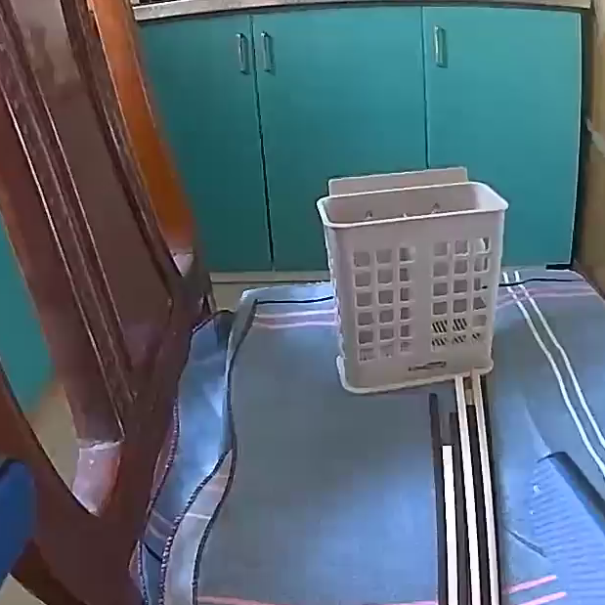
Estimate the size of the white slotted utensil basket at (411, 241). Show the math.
Actual size ~ 18.1 cm
Edges: (408, 173), (435, 381)
Apparent size = sqrt((435 - 408)**2 + (381 - 173)**2) = 210 px
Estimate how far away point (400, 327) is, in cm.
48.3
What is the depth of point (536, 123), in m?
1.39
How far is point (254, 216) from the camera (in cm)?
156.1
